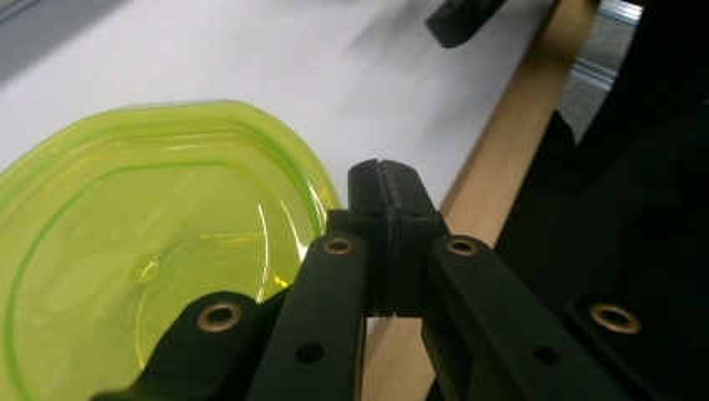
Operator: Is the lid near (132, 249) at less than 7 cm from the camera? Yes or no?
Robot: No.
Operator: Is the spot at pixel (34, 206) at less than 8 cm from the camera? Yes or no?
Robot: No.
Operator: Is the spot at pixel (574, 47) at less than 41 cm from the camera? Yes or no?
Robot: Yes.
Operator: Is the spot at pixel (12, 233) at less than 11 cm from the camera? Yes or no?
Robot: No.
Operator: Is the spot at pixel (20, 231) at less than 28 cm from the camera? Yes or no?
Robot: Yes.
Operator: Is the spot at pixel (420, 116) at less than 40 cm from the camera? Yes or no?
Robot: Yes.
